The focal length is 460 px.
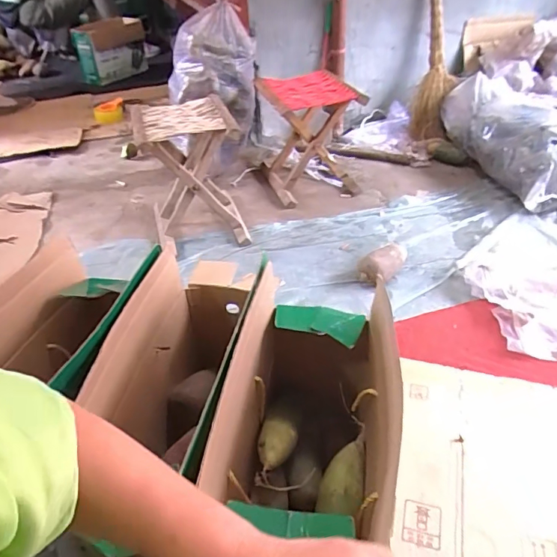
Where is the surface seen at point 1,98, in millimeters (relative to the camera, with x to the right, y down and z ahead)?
(-1452, -945, 2436)

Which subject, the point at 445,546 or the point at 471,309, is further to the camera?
the point at 471,309

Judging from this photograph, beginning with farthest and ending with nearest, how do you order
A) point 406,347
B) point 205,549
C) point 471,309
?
1. point 471,309
2. point 406,347
3. point 205,549

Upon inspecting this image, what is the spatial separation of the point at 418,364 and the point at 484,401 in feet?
0.440

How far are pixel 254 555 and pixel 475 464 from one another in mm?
610

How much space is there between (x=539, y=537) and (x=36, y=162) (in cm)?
199.8

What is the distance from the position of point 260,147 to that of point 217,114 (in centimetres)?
63.4

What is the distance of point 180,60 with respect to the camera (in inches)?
62.91

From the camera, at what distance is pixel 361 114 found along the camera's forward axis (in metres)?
1.879

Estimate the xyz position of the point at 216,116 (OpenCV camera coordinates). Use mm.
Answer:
(-161, -422, 1209)

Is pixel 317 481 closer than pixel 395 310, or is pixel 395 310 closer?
pixel 317 481

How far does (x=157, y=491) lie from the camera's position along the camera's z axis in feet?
0.997

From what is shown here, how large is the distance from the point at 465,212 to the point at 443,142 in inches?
17.97

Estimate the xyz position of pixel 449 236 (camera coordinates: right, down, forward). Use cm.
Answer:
(48.1, -11.9, 130.5)

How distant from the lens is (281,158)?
5.490ft

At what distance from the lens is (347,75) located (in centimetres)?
179.7

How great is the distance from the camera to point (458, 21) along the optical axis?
1.821 meters

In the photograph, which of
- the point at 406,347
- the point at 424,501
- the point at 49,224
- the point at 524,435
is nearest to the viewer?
the point at 424,501

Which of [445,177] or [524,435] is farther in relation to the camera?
[445,177]

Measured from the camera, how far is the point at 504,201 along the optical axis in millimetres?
1448

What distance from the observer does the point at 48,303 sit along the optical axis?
66.1 cm

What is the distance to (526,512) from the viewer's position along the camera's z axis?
706 mm

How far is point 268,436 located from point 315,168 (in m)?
1.227
